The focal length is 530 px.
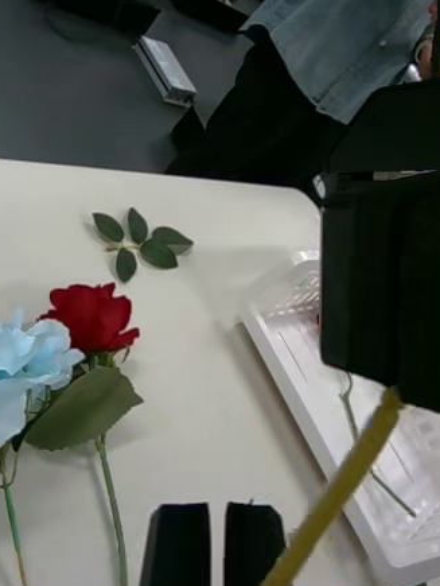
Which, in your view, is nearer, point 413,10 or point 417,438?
point 417,438

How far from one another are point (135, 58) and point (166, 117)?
0.417m

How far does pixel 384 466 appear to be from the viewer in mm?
693

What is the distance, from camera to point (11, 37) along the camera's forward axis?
2.005m

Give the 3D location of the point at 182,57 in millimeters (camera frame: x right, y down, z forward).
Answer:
(-220, -1376, 2982)

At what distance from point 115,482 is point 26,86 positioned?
182.9 cm

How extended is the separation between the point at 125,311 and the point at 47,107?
1685 mm

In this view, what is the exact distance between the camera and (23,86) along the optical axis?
6.202ft

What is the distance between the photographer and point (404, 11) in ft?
3.513

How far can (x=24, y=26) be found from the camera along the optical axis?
2107mm

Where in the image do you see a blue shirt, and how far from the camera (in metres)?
(355, 27), 1.098 metres

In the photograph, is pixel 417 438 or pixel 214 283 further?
pixel 417 438

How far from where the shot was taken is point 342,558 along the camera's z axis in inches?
22.73

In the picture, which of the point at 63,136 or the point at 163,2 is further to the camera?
the point at 163,2

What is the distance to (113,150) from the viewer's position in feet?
6.725

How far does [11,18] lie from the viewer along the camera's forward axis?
207.9 cm

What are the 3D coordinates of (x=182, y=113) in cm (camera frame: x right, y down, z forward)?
(-18.9, -90.1, 259.3)

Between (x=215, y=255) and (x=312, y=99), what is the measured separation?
0.630 metres
